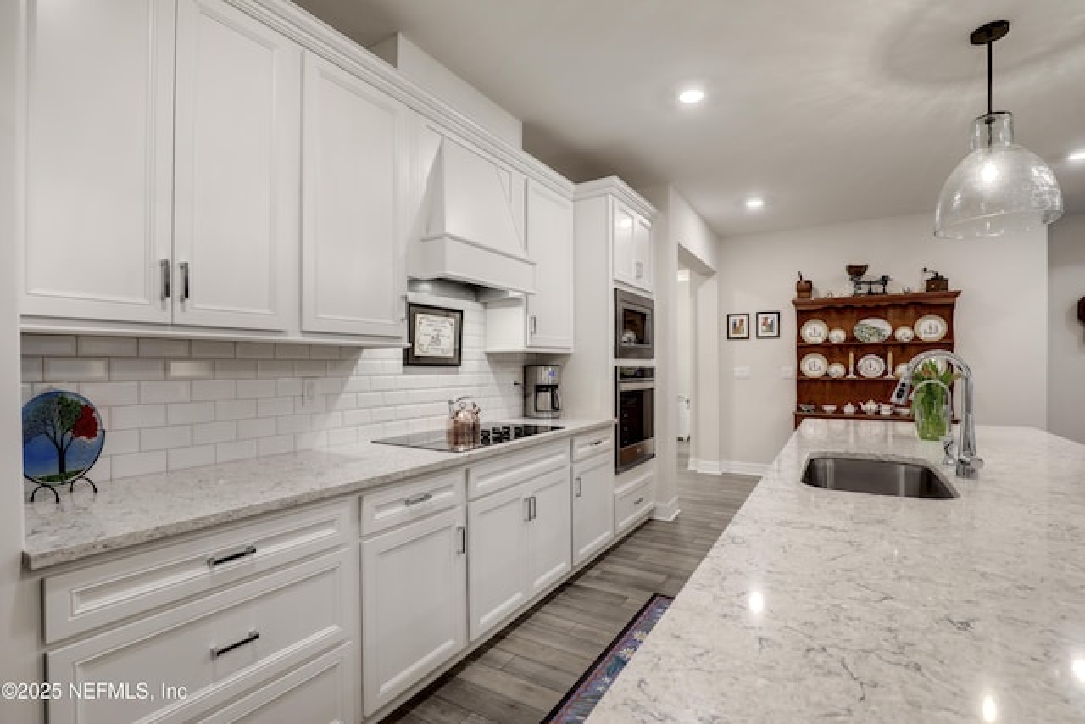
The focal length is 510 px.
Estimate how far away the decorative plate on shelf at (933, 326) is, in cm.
496.5
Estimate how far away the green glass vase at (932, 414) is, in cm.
231.6
